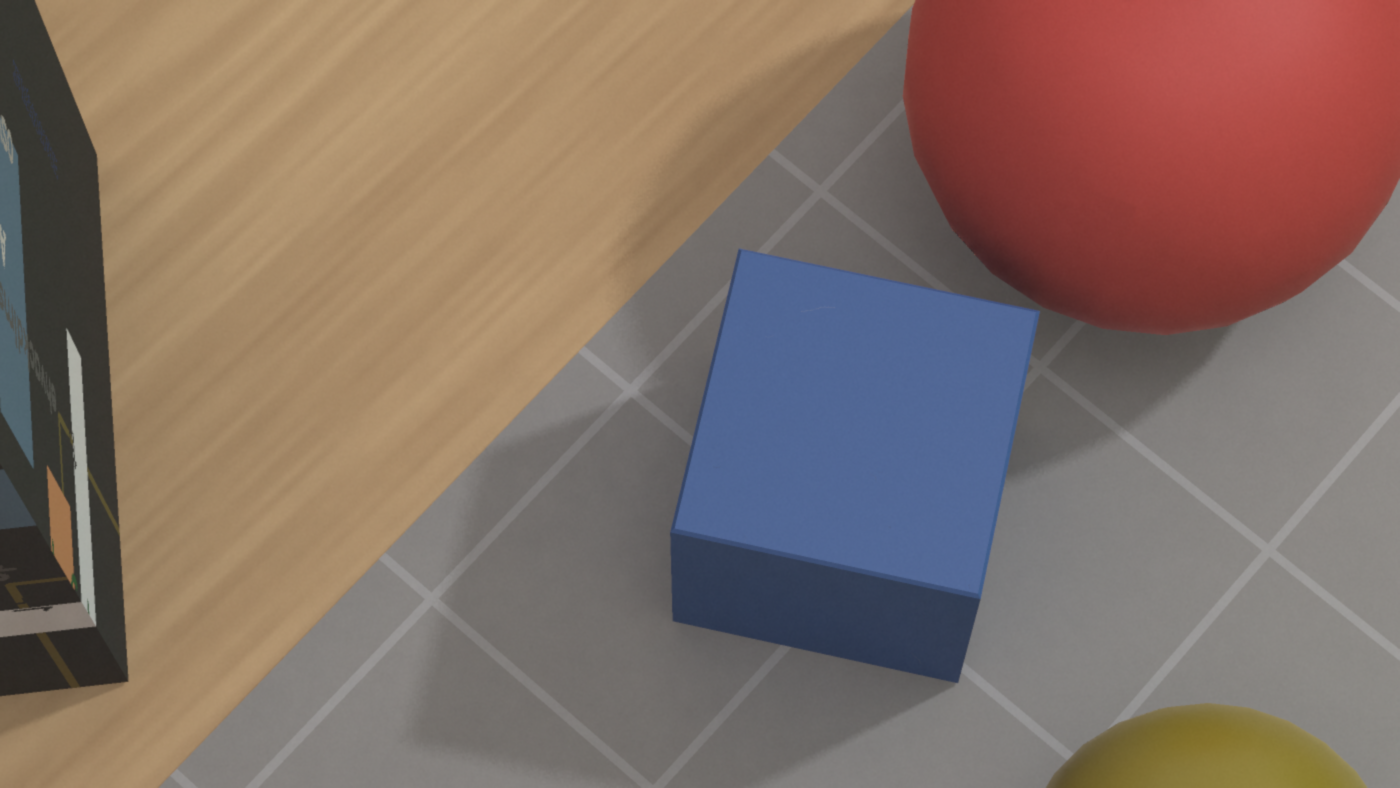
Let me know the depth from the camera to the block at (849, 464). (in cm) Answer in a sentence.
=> The camera's distance to the block at (849, 464) comes out to 49.3 centimetres.
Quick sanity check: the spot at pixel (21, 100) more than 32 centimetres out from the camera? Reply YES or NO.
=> YES
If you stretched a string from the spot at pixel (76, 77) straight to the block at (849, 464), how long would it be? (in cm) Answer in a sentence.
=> The actual distance between the spot at pixel (76, 77) and the block at (849, 464) is close to 16.1 centimetres.
